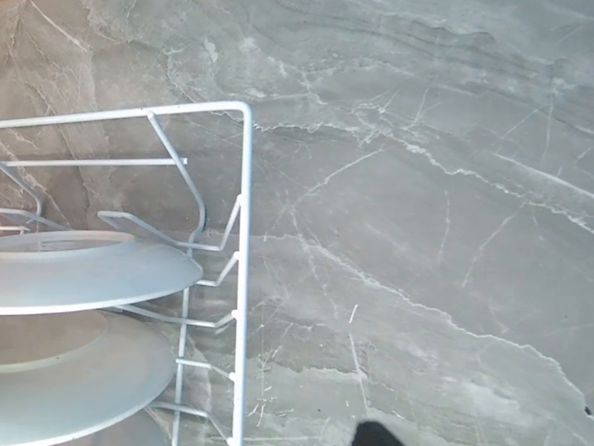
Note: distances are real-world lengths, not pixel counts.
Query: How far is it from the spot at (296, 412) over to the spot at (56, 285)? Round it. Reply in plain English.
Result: Measured point to point, the spot at (296, 412) and the spot at (56, 285) are 18 cm apart.
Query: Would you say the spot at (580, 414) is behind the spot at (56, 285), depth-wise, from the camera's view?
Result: yes
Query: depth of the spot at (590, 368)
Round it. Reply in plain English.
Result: From the lens, the spot at (590, 368) is about 32 cm away.
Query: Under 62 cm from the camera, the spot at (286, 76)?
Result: yes
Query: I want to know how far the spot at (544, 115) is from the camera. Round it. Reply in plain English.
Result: The spot at (544, 115) sits 35 cm from the camera.
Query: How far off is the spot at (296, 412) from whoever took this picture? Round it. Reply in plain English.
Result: Along the camera's viewing axis, the spot at (296, 412) is 32 cm out.
